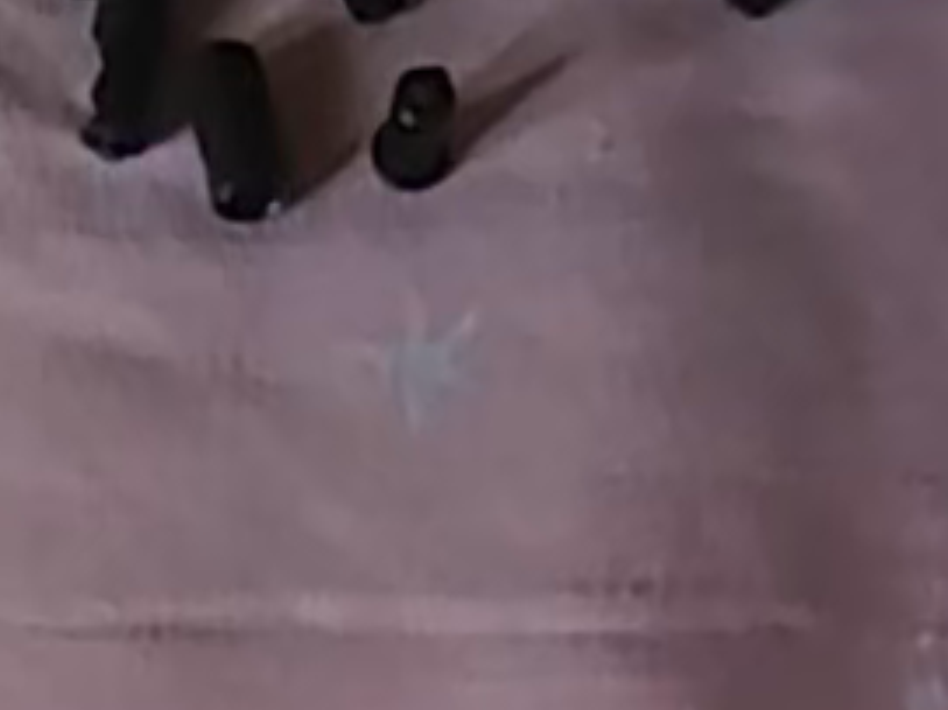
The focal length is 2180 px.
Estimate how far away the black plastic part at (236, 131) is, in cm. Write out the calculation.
Opposite edges: (219, 39), (249, 223)
True span: about 2.1 cm
Span in the image = sqrt((249 - 219)^2 + (223 - 39)^2) = 186 px
Distance = focal length * true span / span in the image = 2180 * 2.1 / 186 = 24.6 cm
